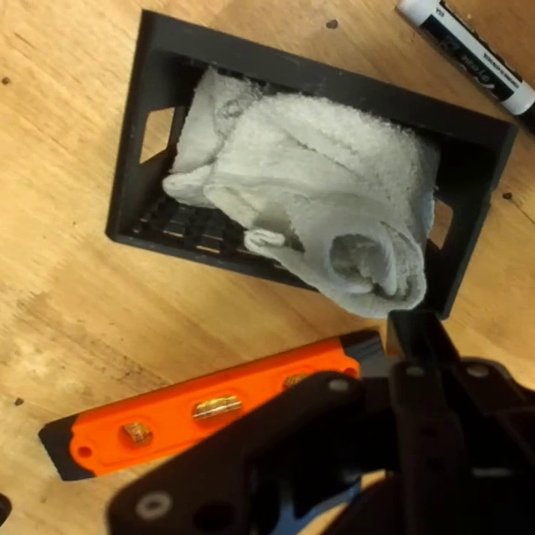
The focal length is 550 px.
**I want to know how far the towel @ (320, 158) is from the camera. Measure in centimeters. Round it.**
In camera coordinates, the towel @ (320, 158) has a depth of 20cm.

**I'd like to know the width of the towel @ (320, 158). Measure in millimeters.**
The breadth of the towel @ (320, 158) is about 61mm.

